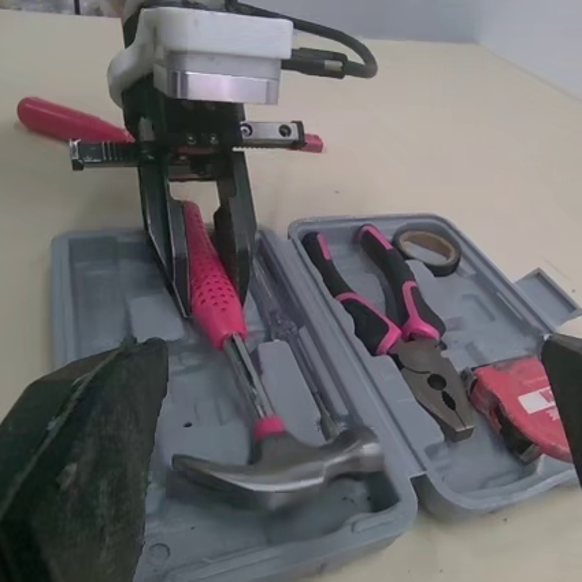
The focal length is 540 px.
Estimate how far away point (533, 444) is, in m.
0.23
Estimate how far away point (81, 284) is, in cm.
26.4
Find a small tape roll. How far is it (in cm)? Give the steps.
Pixel: (443, 247)
Endpoints: (400, 231), (456, 265)
Size in the image = √((456 - 400)² + (265 - 231)²) = 66 px
True size ≈ 4.3 cm
Distance from the camera = focal length · true size / size in the image = 540 · 4.3 / 66 = 35.2 cm
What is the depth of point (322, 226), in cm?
33.4
